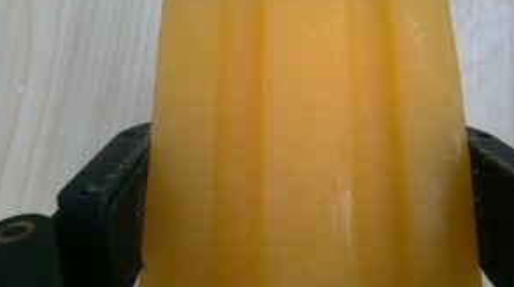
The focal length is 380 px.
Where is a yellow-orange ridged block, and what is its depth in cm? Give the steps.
Pixel: (309, 231)
Edge pixels: (151, 150), (465, 150)
Span in the image = 465 − 151 = 314 px
True span ≈ 6.4 cm
Distance from the camera = focal length × true span / span in the image = 380 × 6.4 / 314 = 7.7 cm
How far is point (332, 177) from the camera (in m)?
0.075
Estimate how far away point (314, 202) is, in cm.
7.5
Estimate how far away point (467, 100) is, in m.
0.195
